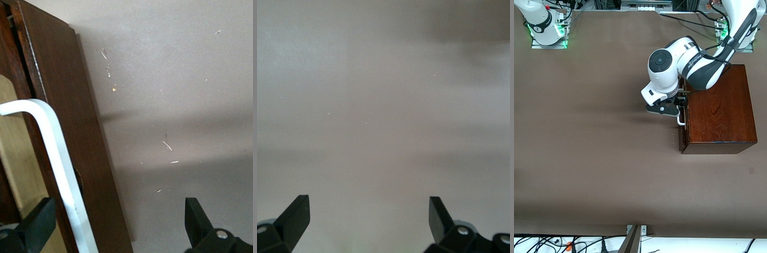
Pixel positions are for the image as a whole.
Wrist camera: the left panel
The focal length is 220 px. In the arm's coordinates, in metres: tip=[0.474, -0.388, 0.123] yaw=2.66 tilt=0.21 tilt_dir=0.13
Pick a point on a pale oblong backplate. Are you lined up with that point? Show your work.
Pale oblong backplate: at (6, 152)
Spot straight below the gripper: (144, 146)
Offset right in the image ≈ -0.065 m
Offset up in the image ≈ 0.048 m (measured parallel to the ground, though from here the point appears below the landing spot)
Image right, in the arm's axes = (cos(yaw), sin(yaw)) = (cos(2.66), sin(2.66)) = (-0.886, 0.463)
Image up, in the arm's axes = (-sin(yaw), cos(yaw)) = (-0.463, -0.886)
Move = offset right × image right + offset up × image up = -0.065 × (-0.886, 0.463) + 0.048 × (-0.463, -0.886) = (0.035, -0.073) m
New position = tip + move = (0.474, -0.388) + (0.035, -0.073) = (0.509, -0.461) m
Length of the move = √(0.035² + (-0.073)²) = 0.081 m
Lined up (within 0.02 m)? 0.081 ≥ 0.02, so no
